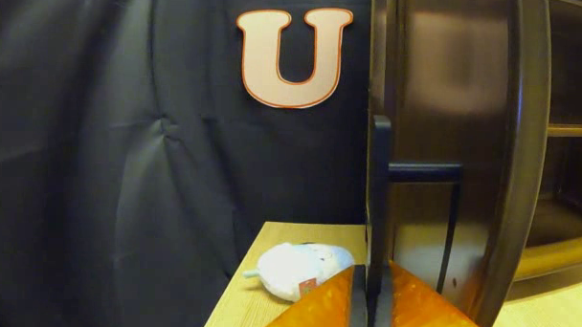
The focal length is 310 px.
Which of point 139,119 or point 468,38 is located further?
point 139,119

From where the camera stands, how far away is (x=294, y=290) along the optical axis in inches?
20.36

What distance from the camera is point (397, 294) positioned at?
116 millimetres

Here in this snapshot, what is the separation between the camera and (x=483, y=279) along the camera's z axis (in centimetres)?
12.4

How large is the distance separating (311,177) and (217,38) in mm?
553

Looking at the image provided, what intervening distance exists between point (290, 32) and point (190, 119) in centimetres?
42.1

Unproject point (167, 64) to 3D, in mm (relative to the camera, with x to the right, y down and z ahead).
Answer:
(-393, -320, 844)

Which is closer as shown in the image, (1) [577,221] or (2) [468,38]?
(2) [468,38]

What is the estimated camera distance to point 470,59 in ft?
0.46

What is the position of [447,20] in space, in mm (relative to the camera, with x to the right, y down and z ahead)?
(104, -112, 168)

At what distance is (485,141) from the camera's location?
0.13 meters

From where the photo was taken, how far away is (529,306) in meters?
0.39

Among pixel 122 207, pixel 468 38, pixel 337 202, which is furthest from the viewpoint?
pixel 337 202

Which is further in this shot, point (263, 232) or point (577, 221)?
point (263, 232)

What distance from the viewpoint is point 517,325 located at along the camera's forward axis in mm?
354

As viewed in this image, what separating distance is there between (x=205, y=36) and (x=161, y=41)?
0.474ft

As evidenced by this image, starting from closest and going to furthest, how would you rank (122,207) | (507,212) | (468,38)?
(507,212)
(468,38)
(122,207)

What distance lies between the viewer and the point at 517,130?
0.328 feet

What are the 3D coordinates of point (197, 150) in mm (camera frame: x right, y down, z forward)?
(-297, -38, 938)

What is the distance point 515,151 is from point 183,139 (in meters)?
0.93

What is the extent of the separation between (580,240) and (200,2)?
4.114ft

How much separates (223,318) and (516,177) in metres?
0.53

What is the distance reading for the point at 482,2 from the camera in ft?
0.37
